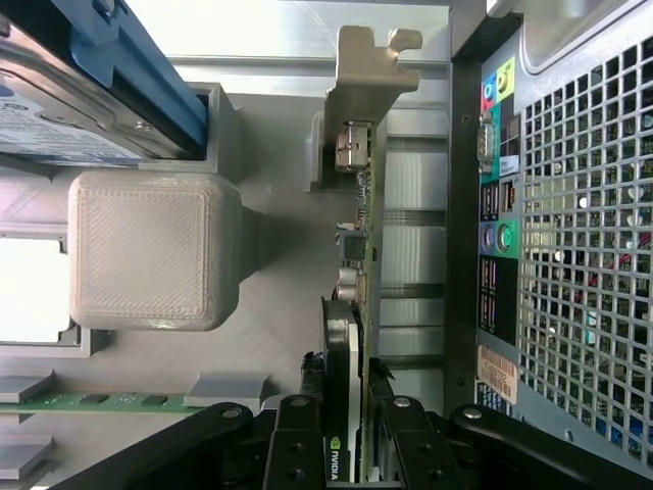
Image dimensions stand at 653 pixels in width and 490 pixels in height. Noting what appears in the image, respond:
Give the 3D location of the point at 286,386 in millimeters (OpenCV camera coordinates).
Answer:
(-21, 73, 215)

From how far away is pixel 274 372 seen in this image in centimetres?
21.4

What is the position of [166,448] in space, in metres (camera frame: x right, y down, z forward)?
(-0.034, 0.042, 0.084)

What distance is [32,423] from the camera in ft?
0.678

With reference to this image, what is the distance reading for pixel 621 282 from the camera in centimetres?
11.3

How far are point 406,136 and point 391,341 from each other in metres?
0.112

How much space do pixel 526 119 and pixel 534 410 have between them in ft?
0.381

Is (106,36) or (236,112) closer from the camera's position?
(106,36)

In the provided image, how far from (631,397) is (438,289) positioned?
0.373 ft

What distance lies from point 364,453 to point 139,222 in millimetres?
105

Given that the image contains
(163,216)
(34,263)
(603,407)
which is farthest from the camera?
(34,263)

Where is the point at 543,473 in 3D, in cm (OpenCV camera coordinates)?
(4.5, 4.7, 8.3)

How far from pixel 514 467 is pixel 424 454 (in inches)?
0.96

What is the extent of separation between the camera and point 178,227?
7.1 centimetres

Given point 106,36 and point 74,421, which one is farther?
point 74,421

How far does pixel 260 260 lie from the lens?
0.694 feet

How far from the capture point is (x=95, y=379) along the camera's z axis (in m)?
0.207

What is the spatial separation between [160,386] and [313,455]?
0.519 ft

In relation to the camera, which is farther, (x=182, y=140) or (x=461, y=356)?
(x=461, y=356)

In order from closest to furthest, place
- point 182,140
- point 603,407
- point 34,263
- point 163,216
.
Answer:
point 163,216 → point 603,407 → point 182,140 → point 34,263

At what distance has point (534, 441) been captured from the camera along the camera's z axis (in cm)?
8.9

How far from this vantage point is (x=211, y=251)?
7.2 cm

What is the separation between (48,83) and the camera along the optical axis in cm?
9.1
